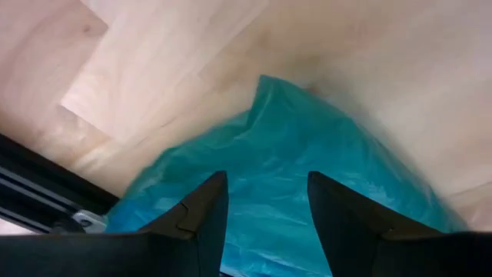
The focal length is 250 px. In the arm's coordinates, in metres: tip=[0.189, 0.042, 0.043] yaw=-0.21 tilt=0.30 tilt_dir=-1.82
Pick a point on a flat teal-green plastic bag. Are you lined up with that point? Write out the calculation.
Flat teal-green plastic bag: at (284, 185)
Going straight down, the gripper lands at: (266, 128)
Offset right in the picture ≈ 0.013 m
Offset up in the picture ≈ -0.041 m
Picture right, in the arm's axes = (cos(yaw), sin(yaw)) = (cos(-0.21), sin(-0.21)) = (0.978, -0.208)
Picture up, in the arm's axes = (-sin(yaw), cos(yaw)) = (0.208, 0.978)
Move = offset right × picture right + offset up × picture up = 0.013 × (0.978, -0.208) + (-0.041) × (0.208, 0.978) = (0.004, -0.043) m
Target = tip + move = (0.189, 0.042) + (0.004, -0.043) = (0.193, -0.001) m
Distance to move = √(0.004² + (-0.043)²) = 0.043 m
Lined up (within 0.02 m)? 0.043 ≥ 0.02, so no
